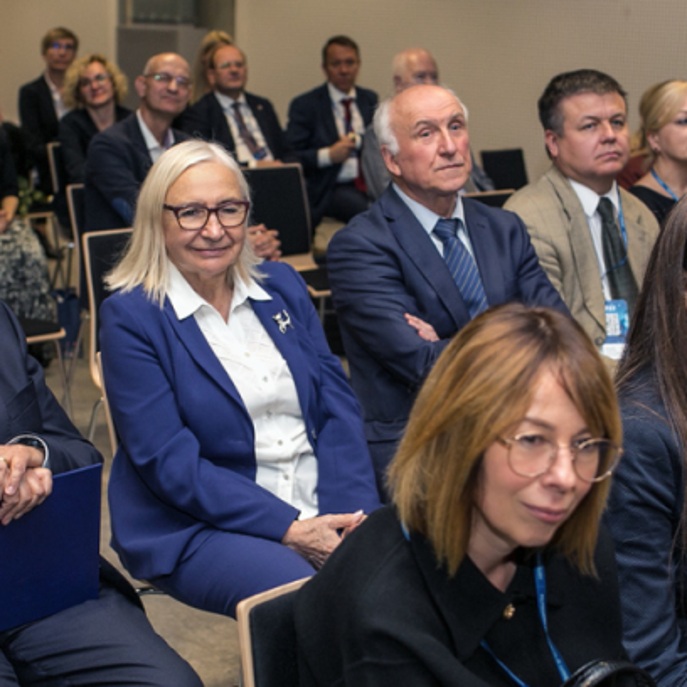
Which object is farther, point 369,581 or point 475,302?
point 475,302

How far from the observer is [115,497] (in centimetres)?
252

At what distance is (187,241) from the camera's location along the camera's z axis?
8.68 feet

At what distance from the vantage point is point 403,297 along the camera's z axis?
126 inches

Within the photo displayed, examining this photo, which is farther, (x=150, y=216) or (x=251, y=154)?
(x=251, y=154)

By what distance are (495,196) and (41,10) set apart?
23.8ft

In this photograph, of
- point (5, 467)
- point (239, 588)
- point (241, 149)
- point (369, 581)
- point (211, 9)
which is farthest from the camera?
point (211, 9)

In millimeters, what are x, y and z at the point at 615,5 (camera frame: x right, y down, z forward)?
(1663, -2064, 7253)

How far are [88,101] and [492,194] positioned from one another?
2.66 m

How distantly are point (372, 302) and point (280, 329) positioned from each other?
49cm

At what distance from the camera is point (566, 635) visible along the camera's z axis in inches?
61.8

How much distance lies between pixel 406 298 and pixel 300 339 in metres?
0.53

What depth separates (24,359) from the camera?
7.58 feet

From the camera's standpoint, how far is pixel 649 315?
2.04 m

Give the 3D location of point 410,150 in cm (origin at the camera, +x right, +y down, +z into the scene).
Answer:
(19, -54, 330)

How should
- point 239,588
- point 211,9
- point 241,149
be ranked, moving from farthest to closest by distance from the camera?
1. point 211,9
2. point 241,149
3. point 239,588

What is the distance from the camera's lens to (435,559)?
1418 mm

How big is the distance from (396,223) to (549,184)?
0.70m

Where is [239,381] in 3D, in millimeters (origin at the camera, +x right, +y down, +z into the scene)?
(-232, 85, 2590)

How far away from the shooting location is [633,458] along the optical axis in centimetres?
186

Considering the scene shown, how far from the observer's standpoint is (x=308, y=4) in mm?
8925

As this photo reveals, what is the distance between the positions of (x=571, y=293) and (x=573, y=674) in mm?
2258

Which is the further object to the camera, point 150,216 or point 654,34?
point 654,34
